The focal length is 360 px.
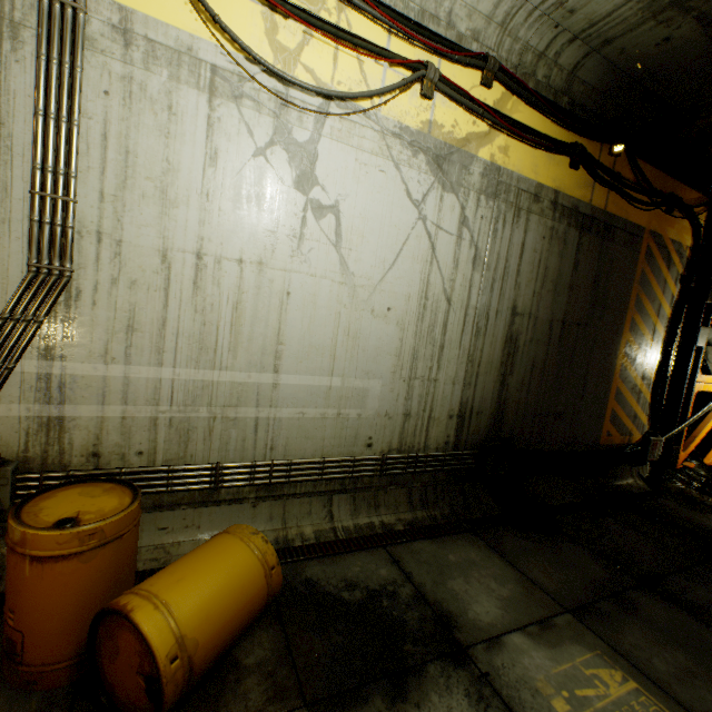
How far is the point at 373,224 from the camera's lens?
15.0ft

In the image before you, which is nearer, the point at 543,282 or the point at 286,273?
the point at 286,273

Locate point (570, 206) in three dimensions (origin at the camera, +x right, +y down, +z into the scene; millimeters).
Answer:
(3623, -2532, 6023)

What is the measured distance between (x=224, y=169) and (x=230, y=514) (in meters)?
3.95

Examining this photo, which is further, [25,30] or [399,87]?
[399,87]

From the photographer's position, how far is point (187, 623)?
2393 millimetres

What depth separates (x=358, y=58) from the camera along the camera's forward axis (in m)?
4.19

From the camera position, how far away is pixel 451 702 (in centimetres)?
278

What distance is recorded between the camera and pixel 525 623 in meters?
3.66

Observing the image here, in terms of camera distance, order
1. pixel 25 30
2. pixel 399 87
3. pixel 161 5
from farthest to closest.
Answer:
pixel 399 87 → pixel 161 5 → pixel 25 30

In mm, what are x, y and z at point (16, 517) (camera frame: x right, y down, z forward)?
(-2312, 1101, 2422)

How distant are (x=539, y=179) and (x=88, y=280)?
626 cm

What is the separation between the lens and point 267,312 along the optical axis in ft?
13.7

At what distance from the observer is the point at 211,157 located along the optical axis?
3.71 meters

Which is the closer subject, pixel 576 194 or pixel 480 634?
pixel 480 634

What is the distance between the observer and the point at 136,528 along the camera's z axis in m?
2.83

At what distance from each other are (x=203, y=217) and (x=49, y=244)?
1.36 m

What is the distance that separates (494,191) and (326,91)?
2794 mm

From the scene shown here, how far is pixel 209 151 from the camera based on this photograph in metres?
3.70

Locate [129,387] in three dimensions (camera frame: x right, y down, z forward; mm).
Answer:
(-2361, 331, 3713)

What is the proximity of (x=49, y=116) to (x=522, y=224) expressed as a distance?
19.3 ft

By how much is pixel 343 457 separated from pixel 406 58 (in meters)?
5.10

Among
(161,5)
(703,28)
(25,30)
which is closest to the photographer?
(25,30)
